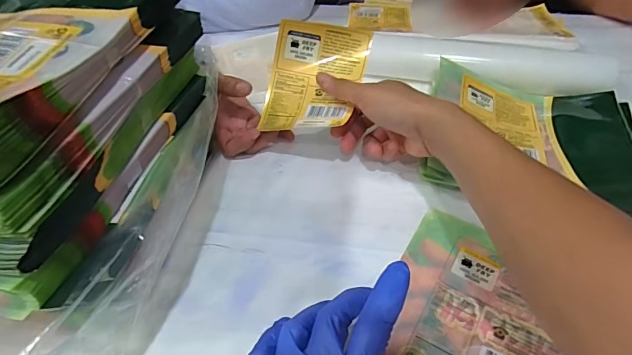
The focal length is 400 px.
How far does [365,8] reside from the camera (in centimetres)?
71.0

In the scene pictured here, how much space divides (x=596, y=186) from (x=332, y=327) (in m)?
0.345

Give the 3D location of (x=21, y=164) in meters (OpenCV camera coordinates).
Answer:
(-0.145, -0.006, 0.198)

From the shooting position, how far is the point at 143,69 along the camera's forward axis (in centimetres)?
28.4

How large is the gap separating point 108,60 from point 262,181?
0.663 ft

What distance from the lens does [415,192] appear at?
1.353 ft

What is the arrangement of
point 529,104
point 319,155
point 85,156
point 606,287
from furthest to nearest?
1. point 529,104
2. point 319,155
3. point 85,156
4. point 606,287

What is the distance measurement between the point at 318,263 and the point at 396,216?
0.091 meters

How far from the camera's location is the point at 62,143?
0.732ft

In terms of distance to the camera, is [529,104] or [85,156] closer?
[85,156]

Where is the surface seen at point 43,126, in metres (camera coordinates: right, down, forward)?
(-0.141, -0.026, 0.209)

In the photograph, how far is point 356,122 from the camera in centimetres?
44.4

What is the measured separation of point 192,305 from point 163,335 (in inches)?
1.16

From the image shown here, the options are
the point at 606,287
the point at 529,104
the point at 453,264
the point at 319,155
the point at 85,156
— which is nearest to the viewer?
the point at 606,287

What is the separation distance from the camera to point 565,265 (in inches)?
8.76

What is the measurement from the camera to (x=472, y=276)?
0.342 meters

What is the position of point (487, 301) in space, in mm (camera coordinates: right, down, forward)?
(138, 100, 325)

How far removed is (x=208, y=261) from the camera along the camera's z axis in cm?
35.2

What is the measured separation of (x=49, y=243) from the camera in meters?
0.225

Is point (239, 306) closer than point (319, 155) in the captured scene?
Yes

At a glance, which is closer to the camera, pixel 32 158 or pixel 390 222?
pixel 32 158

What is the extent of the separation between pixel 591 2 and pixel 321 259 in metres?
0.718

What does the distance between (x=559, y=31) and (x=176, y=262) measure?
2.157 feet
